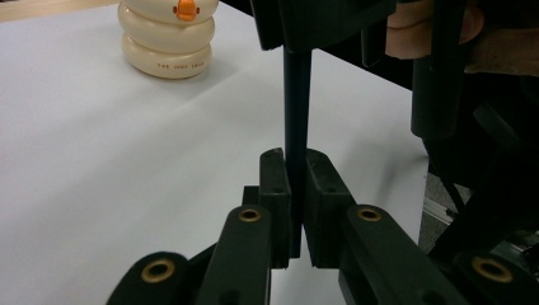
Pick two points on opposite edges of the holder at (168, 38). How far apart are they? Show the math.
Actual size ≈ 9.5 cm
Opposite edges: (122, 40), (211, 40)
Size in pixels = 211 − 122 = 89 px
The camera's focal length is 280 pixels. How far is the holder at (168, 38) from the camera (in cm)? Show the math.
Depth = focal length × actual size / size in pixels = 280 × 9.5 / 89 = 29.9 cm
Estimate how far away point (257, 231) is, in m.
0.07
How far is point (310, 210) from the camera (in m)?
0.09
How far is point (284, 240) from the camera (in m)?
0.08
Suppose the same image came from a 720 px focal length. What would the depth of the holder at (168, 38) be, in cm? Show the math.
Depth = focal length × actual size / size in pixels = 720 × 9.5 / 89 = 76.9 cm
